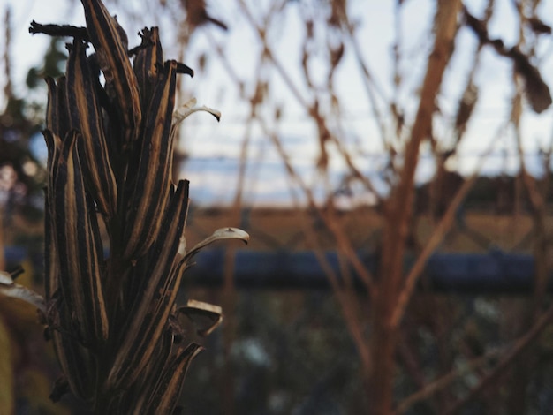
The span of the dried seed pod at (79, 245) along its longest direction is 3.0 cm.
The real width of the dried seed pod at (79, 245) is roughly 0.6 cm.
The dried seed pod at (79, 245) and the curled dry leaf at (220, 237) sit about 2.1 cm from each other.
